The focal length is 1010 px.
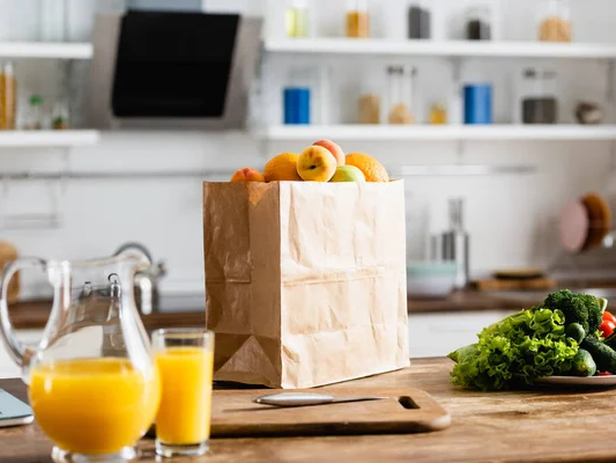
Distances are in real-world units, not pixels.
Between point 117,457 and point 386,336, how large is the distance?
1.76 feet

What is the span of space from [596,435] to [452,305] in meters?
2.05

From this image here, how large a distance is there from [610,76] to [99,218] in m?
2.08

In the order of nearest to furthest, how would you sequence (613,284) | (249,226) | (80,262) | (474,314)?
1. (80,262)
2. (249,226)
3. (474,314)
4. (613,284)

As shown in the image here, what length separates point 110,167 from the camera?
140 inches

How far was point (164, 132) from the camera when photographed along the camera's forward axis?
359 centimetres

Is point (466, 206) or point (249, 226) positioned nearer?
point (249, 226)

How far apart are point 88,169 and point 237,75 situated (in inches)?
24.3

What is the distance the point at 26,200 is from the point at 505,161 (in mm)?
1797

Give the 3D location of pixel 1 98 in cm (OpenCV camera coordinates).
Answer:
(-98, -43, 324)

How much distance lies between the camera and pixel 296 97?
11.3 feet

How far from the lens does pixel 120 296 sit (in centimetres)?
103

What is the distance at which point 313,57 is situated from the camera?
373 cm

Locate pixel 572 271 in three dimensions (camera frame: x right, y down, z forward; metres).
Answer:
(1.04, 0.16, 3.96)

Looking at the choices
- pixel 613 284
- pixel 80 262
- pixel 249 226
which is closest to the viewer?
pixel 80 262

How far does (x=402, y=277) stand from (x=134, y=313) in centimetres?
54

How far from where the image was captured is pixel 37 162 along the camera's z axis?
348 centimetres

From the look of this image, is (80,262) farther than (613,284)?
No

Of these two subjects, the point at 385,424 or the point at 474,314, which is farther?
the point at 474,314

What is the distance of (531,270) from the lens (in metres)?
3.66

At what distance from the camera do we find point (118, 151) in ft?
11.7

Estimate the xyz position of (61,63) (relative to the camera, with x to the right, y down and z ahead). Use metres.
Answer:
(-0.84, -0.58, 3.45)

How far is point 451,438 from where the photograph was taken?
43.8 inches
